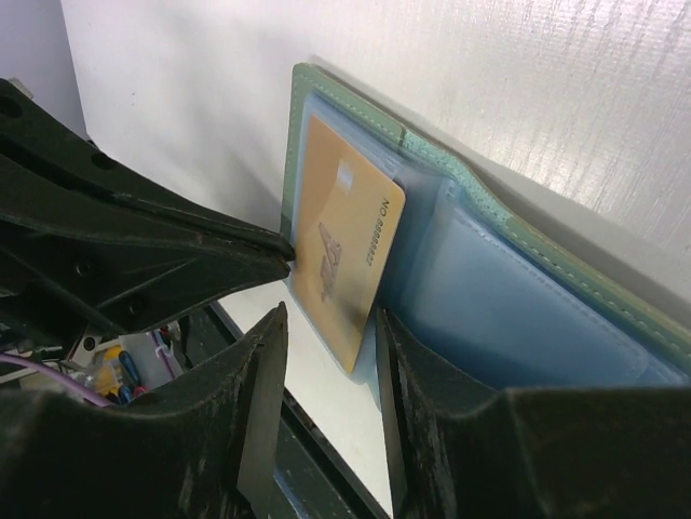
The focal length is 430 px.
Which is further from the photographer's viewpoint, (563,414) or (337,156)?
(337,156)

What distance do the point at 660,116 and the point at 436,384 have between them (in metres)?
0.067

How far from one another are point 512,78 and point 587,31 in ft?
0.059

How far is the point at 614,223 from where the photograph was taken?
9.1 centimetres

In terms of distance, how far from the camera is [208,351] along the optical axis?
365 mm

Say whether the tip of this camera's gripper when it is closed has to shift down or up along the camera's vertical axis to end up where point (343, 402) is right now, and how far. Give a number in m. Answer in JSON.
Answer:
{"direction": "down", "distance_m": 0.048}

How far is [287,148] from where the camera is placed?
0.173 metres

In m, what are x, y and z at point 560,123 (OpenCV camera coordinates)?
(0.048, -0.031, 0.094)

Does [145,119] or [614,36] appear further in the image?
[145,119]

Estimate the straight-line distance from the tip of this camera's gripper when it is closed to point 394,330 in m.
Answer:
0.036

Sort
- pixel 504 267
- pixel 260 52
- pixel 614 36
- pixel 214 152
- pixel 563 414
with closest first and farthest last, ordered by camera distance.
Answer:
pixel 563 414
pixel 614 36
pixel 504 267
pixel 260 52
pixel 214 152

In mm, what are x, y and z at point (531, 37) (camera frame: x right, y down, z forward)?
(41, -50, 94)

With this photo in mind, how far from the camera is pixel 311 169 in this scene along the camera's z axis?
157 mm

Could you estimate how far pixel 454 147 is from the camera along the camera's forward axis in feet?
0.386

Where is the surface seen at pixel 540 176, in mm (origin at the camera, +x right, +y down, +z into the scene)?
(46, -20, 101)

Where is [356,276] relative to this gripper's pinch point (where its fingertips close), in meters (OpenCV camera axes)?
(0.009, -0.015, 0.000)

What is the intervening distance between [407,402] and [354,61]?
111 millimetres

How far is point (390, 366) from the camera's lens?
10.4 cm

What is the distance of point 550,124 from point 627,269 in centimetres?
3.6

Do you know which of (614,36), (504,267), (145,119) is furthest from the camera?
(145,119)

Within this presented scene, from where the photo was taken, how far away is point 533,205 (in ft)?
0.340

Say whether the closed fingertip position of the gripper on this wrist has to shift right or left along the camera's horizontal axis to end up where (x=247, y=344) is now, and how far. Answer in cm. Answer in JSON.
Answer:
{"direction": "left", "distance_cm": 2.0}

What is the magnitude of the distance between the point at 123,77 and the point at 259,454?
36.5cm

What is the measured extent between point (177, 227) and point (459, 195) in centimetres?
10.8

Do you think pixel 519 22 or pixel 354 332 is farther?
pixel 354 332

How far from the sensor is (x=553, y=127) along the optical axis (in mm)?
95

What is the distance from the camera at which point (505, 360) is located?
0.360ft
